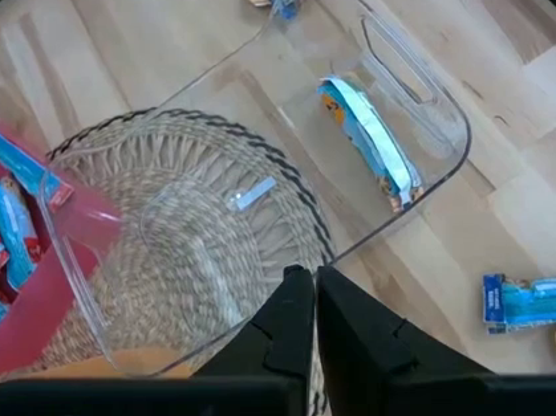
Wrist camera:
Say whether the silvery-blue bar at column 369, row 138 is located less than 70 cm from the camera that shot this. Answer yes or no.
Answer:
yes
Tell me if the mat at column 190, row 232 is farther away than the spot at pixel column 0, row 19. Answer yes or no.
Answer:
no
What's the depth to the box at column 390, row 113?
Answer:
35.9 cm
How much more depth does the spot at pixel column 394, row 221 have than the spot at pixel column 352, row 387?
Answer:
26.5 cm
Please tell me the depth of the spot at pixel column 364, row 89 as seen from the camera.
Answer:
37.1 cm
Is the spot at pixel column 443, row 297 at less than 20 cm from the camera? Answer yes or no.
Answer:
no
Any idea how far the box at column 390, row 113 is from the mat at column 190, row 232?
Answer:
19.9 cm
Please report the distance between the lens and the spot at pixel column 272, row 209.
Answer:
36.4 cm
